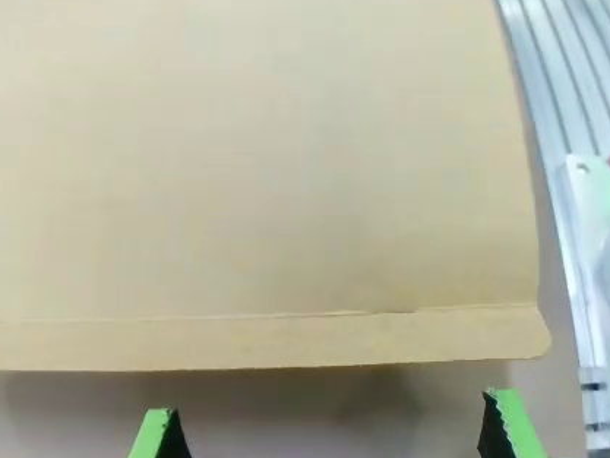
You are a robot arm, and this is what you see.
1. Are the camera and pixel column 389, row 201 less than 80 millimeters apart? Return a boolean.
False
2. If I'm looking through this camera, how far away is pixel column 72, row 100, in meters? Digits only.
0.184
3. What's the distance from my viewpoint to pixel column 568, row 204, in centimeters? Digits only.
40.4
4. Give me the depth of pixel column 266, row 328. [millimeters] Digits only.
155
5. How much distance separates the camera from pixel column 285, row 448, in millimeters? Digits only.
183
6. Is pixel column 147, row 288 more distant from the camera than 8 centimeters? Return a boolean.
True
